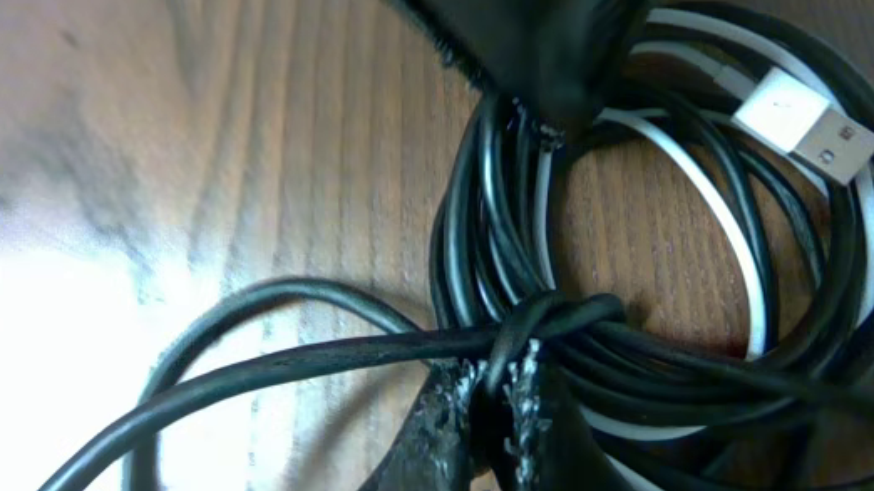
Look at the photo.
Q: What would you say the width of the white USB plug located at x=784, y=114 is (cm)? Just the number.
A: 1.3
Q: What's the depth to the white USB plug located at x=784, y=114 (cm)? Just the number.
A: 10.9
Q: Give an estimate of the overall length of the white USB plug located at x=784, y=114. (Unit: cm) Just the number.
A: 2.5
